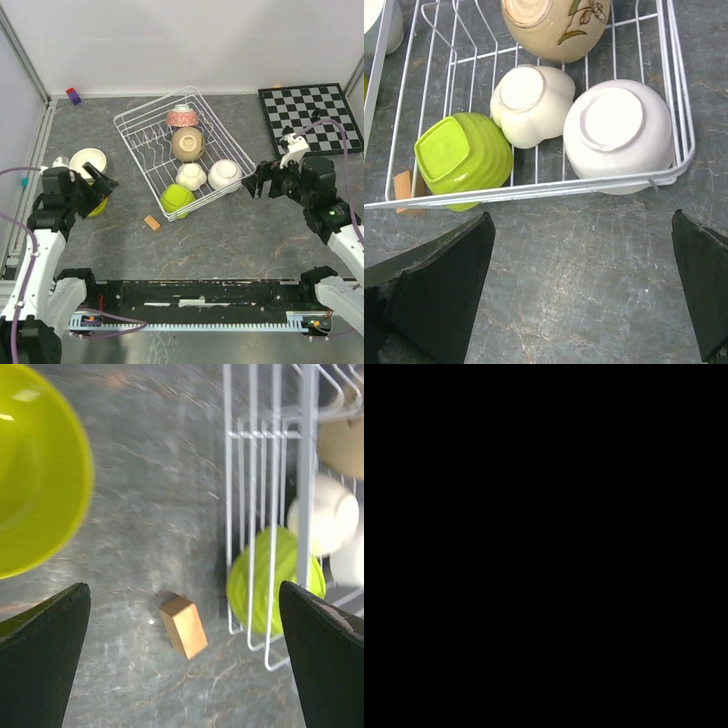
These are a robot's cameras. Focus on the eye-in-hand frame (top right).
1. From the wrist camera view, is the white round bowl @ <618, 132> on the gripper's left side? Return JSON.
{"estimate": false}
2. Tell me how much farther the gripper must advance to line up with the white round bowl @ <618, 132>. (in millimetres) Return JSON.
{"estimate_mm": 126}
